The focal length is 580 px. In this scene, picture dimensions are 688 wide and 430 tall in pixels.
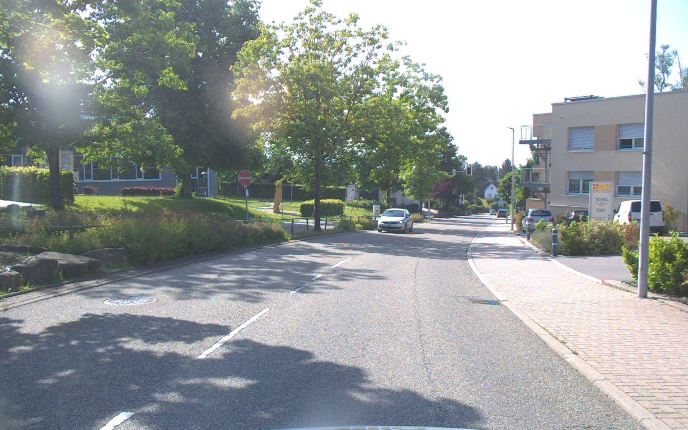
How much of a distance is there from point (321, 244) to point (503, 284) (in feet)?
37.3

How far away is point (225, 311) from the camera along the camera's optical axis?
27.9 ft

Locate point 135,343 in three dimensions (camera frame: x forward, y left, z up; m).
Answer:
(6.46, 2.39, -1.41)

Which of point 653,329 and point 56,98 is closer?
point 653,329

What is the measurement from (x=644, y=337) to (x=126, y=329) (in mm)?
6337

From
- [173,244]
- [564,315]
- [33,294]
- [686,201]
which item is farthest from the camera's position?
[686,201]

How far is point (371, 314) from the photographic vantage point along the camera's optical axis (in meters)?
8.50

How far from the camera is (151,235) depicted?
13926 mm

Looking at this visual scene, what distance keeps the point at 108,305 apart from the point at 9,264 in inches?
109

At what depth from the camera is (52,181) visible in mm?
27967

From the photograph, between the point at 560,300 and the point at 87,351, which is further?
the point at 560,300

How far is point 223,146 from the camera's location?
42300 mm

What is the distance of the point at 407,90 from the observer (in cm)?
5053

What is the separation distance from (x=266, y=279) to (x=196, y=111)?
2910 cm

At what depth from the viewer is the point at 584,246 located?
65.4ft

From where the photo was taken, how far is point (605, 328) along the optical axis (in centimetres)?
756

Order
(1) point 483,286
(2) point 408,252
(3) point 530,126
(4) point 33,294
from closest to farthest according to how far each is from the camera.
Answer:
(4) point 33,294
(1) point 483,286
(2) point 408,252
(3) point 530,126

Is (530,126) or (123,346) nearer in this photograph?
(123,346)

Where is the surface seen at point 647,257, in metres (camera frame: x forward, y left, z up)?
(10.94, -5.64, -0.83)

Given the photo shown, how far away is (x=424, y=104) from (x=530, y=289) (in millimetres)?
35587

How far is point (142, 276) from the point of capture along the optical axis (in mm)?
12247

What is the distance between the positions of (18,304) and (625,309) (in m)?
9.15

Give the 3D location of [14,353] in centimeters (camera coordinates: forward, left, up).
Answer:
(598, 347, -140)
